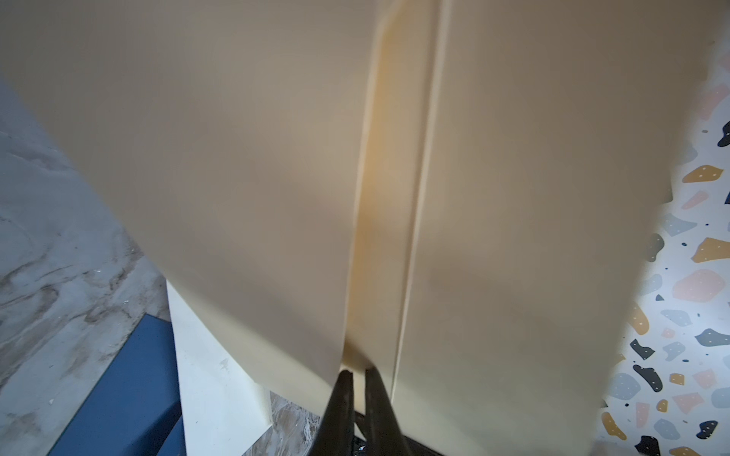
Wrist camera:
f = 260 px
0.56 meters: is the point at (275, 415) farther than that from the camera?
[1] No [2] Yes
[1] No

